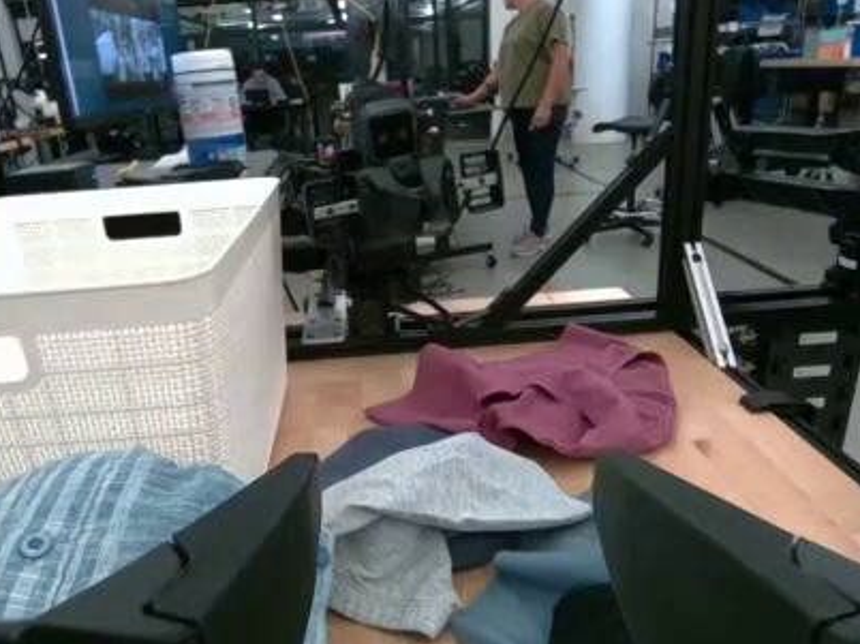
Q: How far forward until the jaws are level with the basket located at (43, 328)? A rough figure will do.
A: Around 25 centimeters
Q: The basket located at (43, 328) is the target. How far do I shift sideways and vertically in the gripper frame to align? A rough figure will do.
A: Left: 20 centimeters, down: 6 centimeters
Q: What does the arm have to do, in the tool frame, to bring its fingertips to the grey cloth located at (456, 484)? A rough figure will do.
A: Right: 3 centimeters, down: 18 centimeters, forward: 31 centimeters
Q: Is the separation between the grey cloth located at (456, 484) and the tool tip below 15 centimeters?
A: No
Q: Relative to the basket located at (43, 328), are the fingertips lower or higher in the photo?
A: Lower
